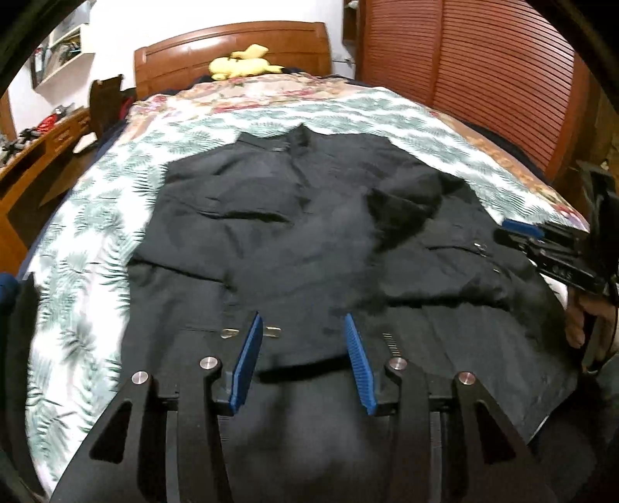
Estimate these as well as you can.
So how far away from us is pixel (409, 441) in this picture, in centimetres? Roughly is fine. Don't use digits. four centimetres
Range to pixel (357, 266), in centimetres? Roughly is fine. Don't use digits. twenty-one centimetres
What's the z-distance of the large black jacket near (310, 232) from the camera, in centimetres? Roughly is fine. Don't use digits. twenty-three centimetres
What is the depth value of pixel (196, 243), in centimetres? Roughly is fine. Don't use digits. twenty-six centimetres
